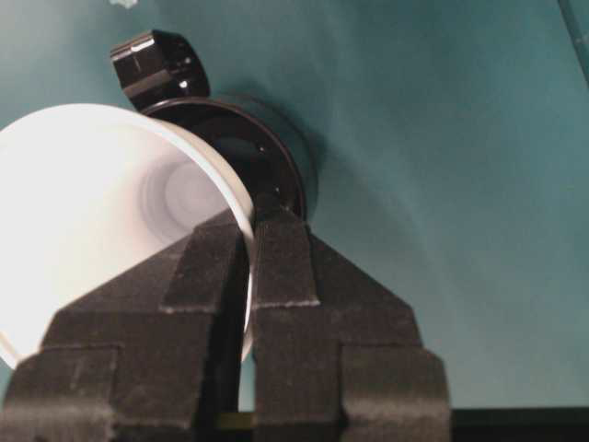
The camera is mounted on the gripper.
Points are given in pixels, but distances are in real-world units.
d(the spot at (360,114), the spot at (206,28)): 74 mm
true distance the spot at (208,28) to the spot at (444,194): 123 mm
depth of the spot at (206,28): 251 mm
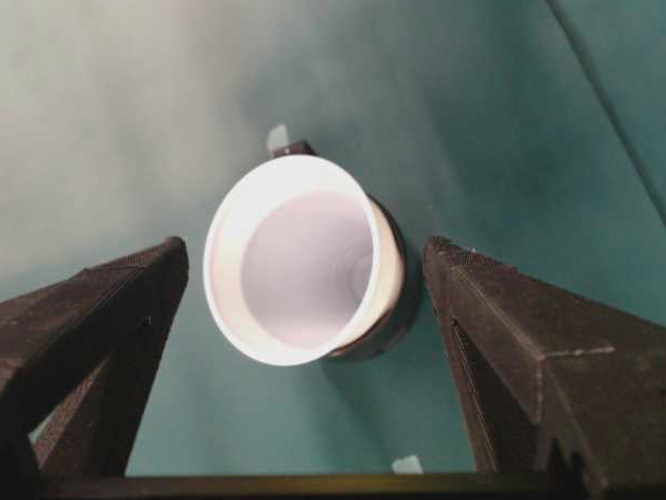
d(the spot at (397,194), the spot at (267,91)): 96 mm
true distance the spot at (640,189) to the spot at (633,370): 273 mm
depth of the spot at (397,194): 360 mm
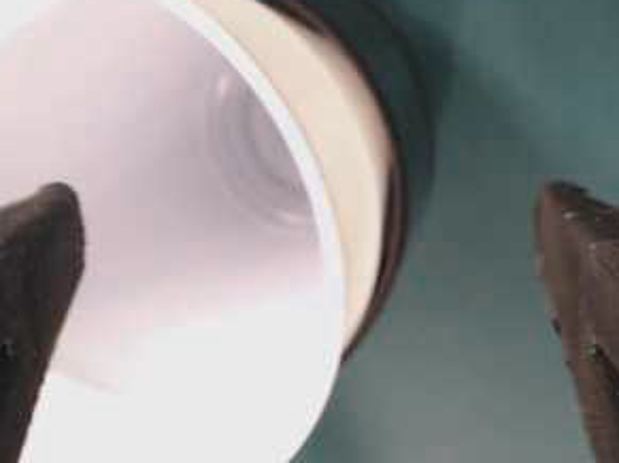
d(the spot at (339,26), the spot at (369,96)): 13 mm
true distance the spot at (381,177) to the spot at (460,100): 58 mm
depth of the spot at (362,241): 204 mm
